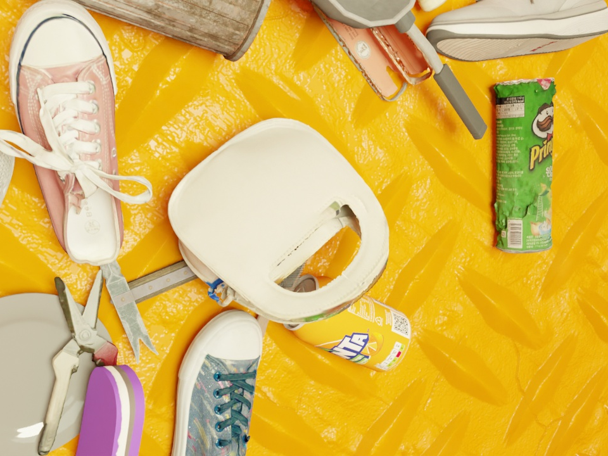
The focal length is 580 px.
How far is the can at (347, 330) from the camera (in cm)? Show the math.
Opposite edges: (293, 289), (410, 343)
Physical size across the view: about 15.1 cm
Size in pixels = sqrt((410 - 293)^2 + (343 - 289)^2) = 129 px
Distance = focal length * physical size / size in pixels = 580 * 15.1 / 129 = 67.9 cm
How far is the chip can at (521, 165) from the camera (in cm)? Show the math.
Opposite edges: (524, 80), (525, 253)
Physical size across the view: about 22.4 cm
Size in pixels = sqrt((525 - 524)^2 + (253 - 80)^2) = 173 px
Distance = focal length * physical size / size in pixels = 580 * 22.4 / 173 = 75.1 cm
